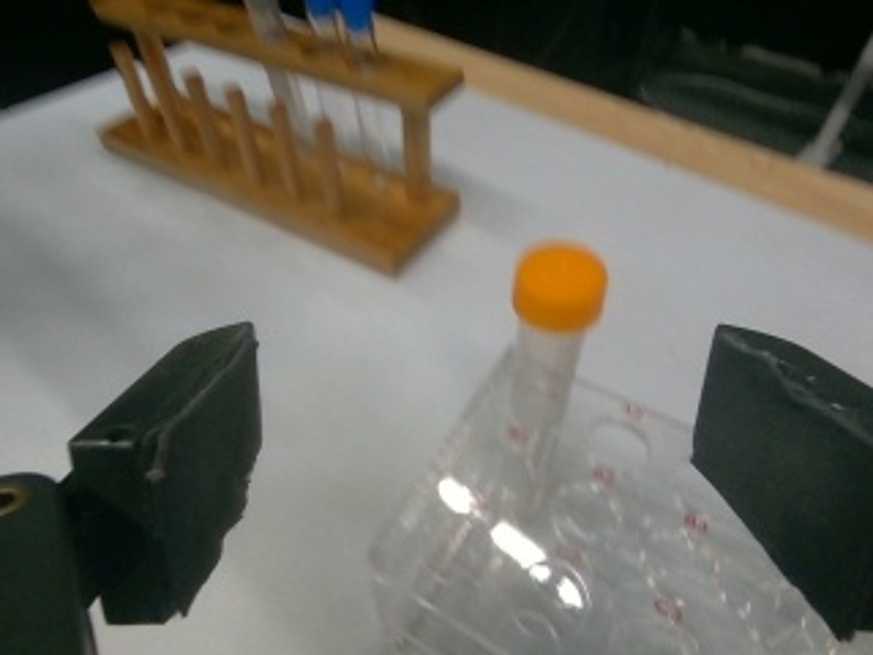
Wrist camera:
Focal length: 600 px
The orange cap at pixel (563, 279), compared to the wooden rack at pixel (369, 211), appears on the right side in the image.
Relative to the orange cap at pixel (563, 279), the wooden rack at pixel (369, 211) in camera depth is farther.
